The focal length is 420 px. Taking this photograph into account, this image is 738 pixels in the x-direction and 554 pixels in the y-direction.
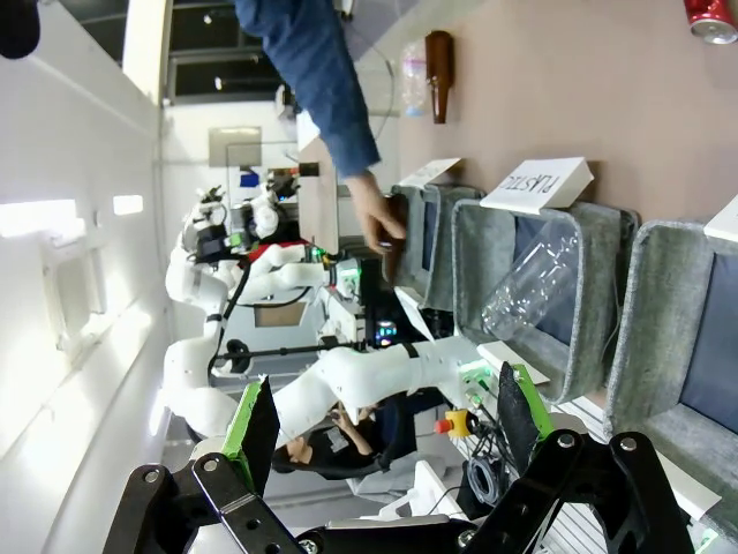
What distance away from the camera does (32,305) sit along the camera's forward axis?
1.828 m

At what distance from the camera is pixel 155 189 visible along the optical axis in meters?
4.914

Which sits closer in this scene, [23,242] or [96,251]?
[23,242]

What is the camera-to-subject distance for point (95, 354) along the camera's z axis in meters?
2.589

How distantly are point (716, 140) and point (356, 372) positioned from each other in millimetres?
791

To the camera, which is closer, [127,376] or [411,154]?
[411,154]

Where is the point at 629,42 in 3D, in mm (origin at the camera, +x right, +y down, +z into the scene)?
(296, -277, 358)

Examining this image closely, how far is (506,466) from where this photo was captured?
0.897 m

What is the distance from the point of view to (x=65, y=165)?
7.574ft

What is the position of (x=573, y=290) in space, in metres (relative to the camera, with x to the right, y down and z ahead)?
(0.269, 0.007, 0.512)

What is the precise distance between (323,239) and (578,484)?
7.008ft

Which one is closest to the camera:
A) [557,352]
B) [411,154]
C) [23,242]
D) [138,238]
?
[557,352]

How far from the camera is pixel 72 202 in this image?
96.15 inches

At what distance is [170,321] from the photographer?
17.552 feet

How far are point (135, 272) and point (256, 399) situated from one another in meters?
4.505

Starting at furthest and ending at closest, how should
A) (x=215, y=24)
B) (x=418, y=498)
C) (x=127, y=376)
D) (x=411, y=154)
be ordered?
1. (x=215, y=24)
2. (x=127, y=376)
3. (x=418, y=498)
4. (x=411, y=154)

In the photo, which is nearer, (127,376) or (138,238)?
(127,376)

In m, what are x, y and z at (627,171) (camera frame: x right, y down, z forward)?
(0.295, -0.130, 0.407)

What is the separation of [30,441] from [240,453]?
7.619 ft

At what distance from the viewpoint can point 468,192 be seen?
0.702m

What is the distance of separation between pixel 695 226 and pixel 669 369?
0.176 m

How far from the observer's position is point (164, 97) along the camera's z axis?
4970 mm

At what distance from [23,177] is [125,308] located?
1919 mm
